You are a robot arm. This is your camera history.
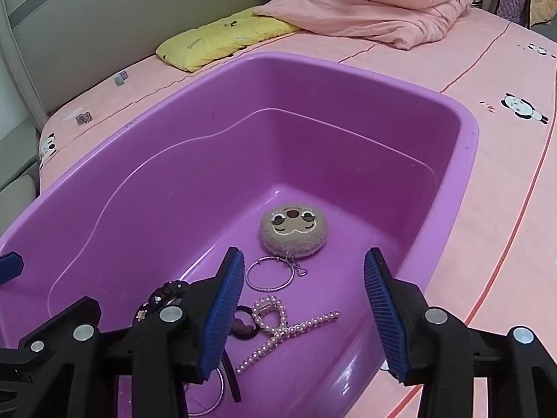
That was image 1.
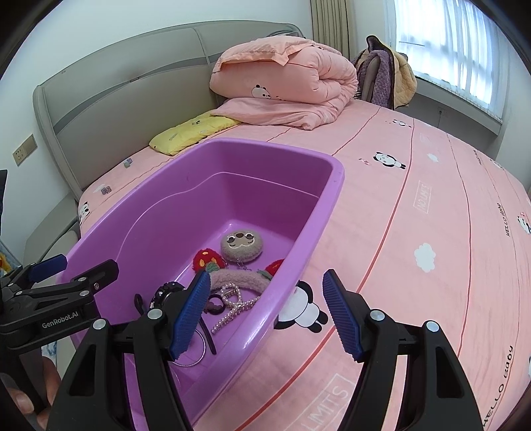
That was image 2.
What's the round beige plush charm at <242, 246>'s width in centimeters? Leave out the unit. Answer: 7.6
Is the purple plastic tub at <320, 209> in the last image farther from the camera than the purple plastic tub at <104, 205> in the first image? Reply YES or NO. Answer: NO
